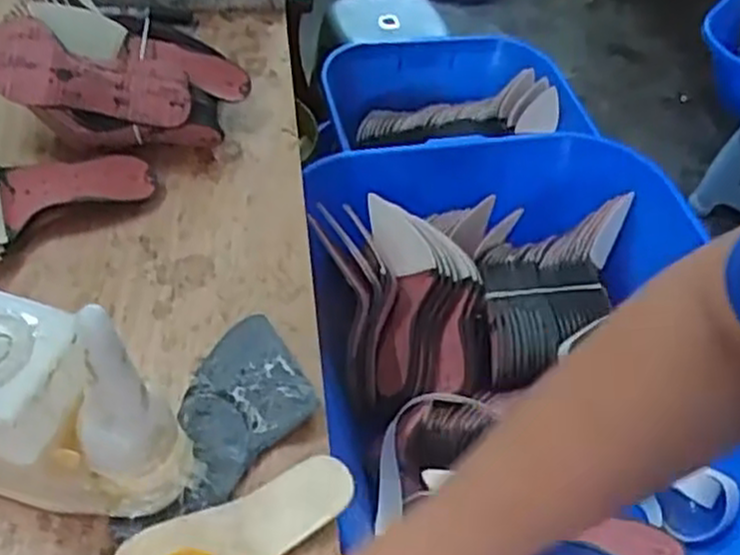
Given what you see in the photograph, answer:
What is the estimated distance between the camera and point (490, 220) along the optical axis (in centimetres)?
108.9

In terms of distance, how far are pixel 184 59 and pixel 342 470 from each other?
1.585 ft

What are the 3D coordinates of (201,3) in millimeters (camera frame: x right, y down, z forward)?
(-216, -352, 1010)

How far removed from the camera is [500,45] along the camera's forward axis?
5.394ft

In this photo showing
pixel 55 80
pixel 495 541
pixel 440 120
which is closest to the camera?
pixel 495 541

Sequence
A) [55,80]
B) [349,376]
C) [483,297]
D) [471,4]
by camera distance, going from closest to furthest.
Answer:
[55,80] < [349,376] < [483,297] < [471,4]

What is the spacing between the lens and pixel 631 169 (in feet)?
3.494

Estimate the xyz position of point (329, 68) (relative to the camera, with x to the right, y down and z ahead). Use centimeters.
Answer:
(-8.2, -41.9, 158.7)

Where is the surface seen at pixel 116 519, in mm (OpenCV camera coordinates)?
(-193, 184, 596)

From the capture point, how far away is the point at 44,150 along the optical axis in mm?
853

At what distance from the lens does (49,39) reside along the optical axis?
750 mm

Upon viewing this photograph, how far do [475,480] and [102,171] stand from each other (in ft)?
1.757

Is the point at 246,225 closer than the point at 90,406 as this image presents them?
No

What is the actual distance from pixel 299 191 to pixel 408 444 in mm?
295

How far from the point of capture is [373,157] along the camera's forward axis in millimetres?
1015

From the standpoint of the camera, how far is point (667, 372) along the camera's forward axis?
0.369 m

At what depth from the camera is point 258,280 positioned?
0.758 meters

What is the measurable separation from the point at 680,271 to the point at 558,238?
0.708 m

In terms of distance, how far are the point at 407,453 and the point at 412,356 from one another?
113mm

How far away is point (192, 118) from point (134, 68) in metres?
0.075

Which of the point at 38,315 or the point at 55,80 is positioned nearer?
the point at 38,315

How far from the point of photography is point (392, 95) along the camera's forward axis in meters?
1.676
